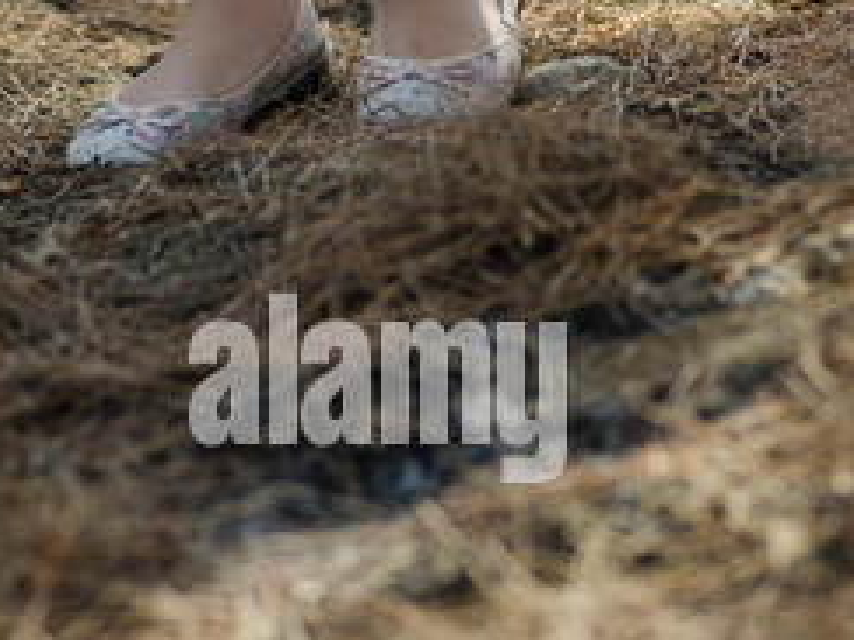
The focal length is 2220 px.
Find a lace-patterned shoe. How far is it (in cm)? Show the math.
Position in the image: (204, 113)
Edges: (68, 162), (330, 50)
Span in the image = sqrt((330 - 68)^2 + (162 - 50)^2) = 285 px
True span ≈ 17.3 cm
Distance from the camera = focal length * true span / span in the image = 2220 * 17.3 / 285 = 134.8 cm
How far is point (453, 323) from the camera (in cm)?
111.3
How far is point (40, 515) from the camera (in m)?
1.03
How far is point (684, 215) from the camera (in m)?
1.16
